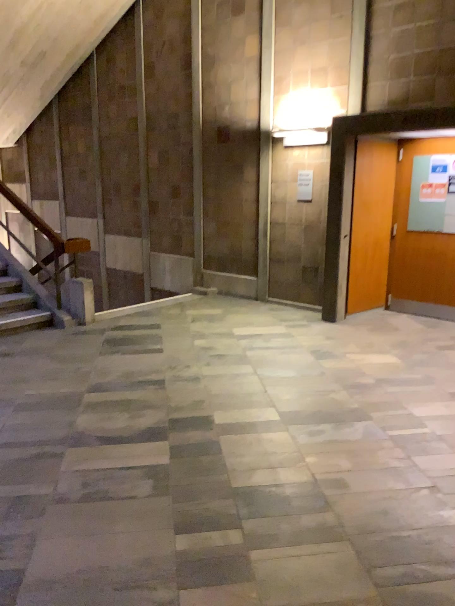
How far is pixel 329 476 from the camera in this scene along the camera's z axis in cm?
269

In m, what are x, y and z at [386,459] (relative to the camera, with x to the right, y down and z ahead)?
(0.91, 0.92, 2.85)

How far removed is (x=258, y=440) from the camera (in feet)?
10.1

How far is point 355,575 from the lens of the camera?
200 centimetres

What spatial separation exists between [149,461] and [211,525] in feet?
2.18

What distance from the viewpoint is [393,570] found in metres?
2.03

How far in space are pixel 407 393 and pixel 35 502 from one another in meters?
2.67

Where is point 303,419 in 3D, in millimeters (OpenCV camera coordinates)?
(513, 820, 3361)

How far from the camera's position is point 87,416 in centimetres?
339

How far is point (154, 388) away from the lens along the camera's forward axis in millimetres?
3889

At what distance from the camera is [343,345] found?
4848 millimetres

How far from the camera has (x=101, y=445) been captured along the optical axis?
3.02m

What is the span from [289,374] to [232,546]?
2.10 m

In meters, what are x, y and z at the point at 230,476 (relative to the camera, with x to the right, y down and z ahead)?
(0.02, 0.96, 2.69)

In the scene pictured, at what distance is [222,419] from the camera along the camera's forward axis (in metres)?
3.38

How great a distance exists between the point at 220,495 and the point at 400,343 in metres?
3.03

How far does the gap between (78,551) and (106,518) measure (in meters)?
0.23
